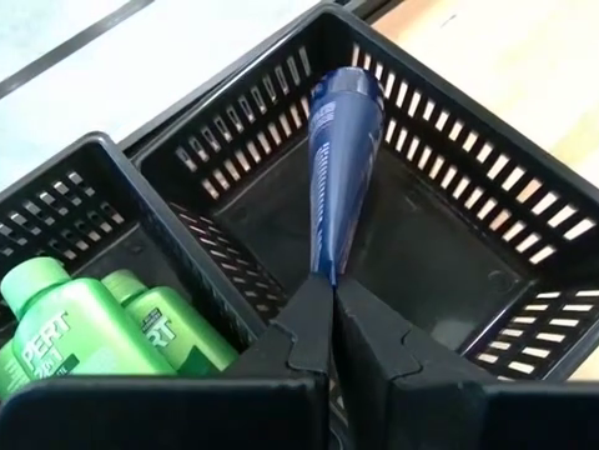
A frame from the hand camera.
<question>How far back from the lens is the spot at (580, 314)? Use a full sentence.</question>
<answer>Along the camera's viewing axis, the spot at (580, 314) is 13.4 cm out.</answer>
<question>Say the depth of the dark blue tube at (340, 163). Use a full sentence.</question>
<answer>The dark blue tube at (340, 163) sits 11.8 cm from the camera.</answer>
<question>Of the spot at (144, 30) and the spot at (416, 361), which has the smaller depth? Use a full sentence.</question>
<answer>Looking at the spot at (144, 30) and the spot at (416, 361), what sits nearer the lens is the spot at (416, 361).</answer>
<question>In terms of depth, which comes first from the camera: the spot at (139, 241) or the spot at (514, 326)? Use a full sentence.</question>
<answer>Between the spot at (139, 241) and the spot at (514, 326), the one closer to the camera is the spot at (514, 326).</answer>
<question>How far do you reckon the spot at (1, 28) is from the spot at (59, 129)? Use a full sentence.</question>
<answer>Measured in 3D, the distance from the spot at (1, 28) to the spot at (59, 129) is 60.1 cm.</answer>
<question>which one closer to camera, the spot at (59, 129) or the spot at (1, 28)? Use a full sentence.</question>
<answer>Of the spot at (59, 129) and the spot at (1, 28), the lower depth value goes to the spot at (59, 129).</answer>
